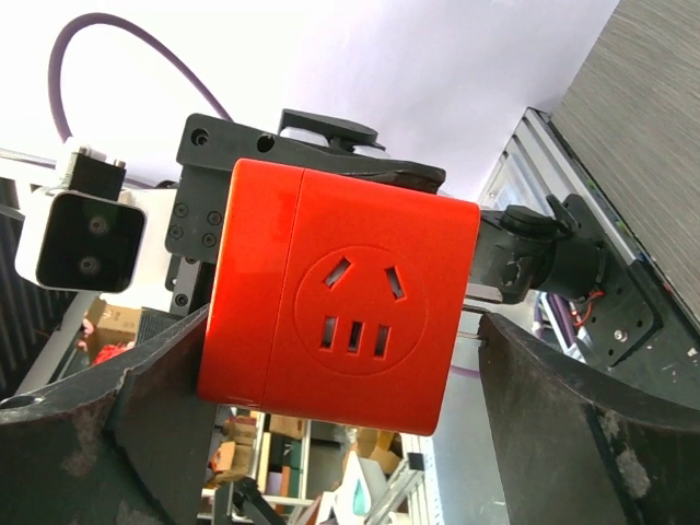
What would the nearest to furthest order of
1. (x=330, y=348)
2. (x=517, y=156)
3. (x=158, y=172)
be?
(x=330, y=348)
(x=517, y=156)
(x=158, y=172)

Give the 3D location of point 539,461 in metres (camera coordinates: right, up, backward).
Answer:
(0.039, -0.040, -0.094)

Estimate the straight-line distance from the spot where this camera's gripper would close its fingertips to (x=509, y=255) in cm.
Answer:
29.5

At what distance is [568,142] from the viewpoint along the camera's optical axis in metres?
0.570

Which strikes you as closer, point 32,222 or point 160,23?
point 32,222

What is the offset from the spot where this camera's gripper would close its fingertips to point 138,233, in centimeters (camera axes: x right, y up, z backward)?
(-10.2, 3.1, -7.7)

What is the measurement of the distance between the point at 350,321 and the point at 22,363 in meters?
4.595

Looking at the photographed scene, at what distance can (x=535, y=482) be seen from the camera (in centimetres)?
9.7

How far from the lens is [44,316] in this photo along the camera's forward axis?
3918mm

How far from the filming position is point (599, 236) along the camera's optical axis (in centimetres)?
46.7

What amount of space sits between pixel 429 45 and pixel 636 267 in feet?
1.295

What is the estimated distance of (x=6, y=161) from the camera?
2.377ft

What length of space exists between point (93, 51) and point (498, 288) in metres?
0.606

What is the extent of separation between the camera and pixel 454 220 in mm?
104

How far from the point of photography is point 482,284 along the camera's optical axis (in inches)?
16.71

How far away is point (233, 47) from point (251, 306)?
2.010 ft

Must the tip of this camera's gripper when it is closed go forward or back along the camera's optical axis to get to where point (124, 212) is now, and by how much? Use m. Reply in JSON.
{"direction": "forward", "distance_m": 0.072}

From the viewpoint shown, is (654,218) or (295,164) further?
(654,218)

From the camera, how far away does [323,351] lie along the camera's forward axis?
107 mm

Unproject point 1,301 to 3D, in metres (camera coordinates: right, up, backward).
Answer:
(-2.536, -0.284, -3.503)

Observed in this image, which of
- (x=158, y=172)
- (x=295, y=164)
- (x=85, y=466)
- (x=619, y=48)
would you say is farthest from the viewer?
(x=158, y=172)

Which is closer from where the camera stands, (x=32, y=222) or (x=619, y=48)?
(x=32, y=222)

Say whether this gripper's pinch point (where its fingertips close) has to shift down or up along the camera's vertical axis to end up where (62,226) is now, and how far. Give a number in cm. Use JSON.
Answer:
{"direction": "up", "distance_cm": 3.2}

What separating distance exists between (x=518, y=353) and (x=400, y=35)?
0.607 meters

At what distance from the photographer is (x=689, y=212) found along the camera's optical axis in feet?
1.243

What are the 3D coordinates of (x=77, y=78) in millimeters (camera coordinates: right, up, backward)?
(-376, 255, -662)

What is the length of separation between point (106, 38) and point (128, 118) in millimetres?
110
